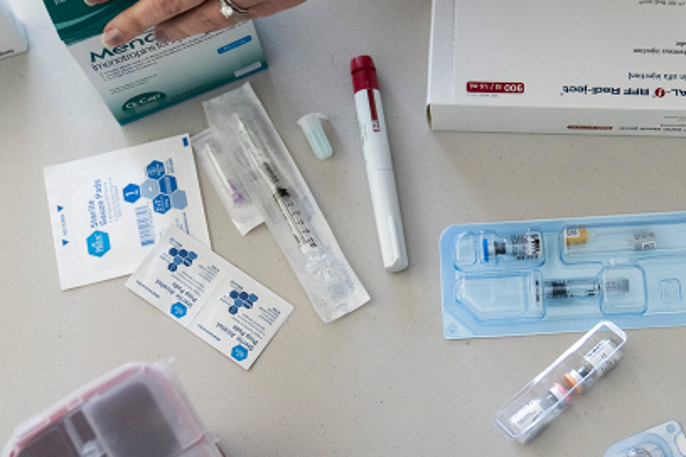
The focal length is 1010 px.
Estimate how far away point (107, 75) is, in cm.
67.1
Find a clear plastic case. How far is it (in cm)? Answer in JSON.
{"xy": [585, 275], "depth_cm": 66.6}
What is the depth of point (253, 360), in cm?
65.5
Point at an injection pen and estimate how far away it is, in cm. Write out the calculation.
Position in the image: (378, 164)
Edges: (359, 56), (396, 270)
Span in the image = sqrt((396 - 359)^2 + (270 - 56)^2) = 217 px
Physical span ≈ 14.8 cm
Depth = focal length * physical span / span in the image = 1010 * 14.8 / 217 = 68.9 cm
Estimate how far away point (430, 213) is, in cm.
68.6
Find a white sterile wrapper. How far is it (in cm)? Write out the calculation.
Position in the image: (284, 201)
Edges: (223, 95), (348, 312)
Span in the image = sqrt((348 - 223)^2 + (312 - 95)^2) = 250 px
Physical span ≈ 17.2 cm
Depth = focal length * physical span / span in the image = 1010 * 17.2 / 250 = 69.5 cm
